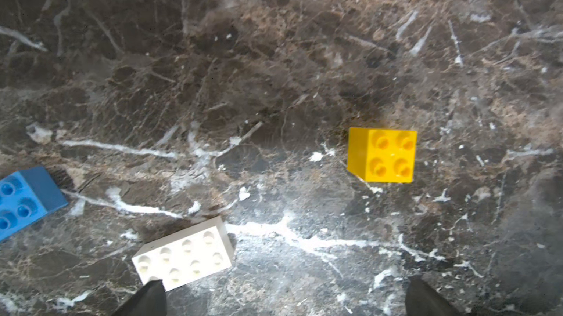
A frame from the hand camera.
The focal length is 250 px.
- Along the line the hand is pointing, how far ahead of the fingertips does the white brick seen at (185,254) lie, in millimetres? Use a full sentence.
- The approach depth from the fingertips to the white brick seen at (185,254) is about 66 millimetres.
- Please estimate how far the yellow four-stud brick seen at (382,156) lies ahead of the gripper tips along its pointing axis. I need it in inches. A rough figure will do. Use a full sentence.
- Moving straight along its axis, the tool tip reaches the level of the yellow four-stud brick seen at (382,156) after 3 inches.
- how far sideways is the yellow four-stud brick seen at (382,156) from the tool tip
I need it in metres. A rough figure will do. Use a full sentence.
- For the fingers to line up with the yellow four-stud brick seen at (382,156), the hand should shift 0.06 metres to the right.
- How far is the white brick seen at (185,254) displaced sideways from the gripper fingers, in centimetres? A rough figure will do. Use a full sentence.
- The arm's lateral step to align the jaws with the white brick seen at (185,254) is 7 centimetres to the left.
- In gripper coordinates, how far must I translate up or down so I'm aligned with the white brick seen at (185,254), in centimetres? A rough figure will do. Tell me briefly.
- It's 5 centimetres down.
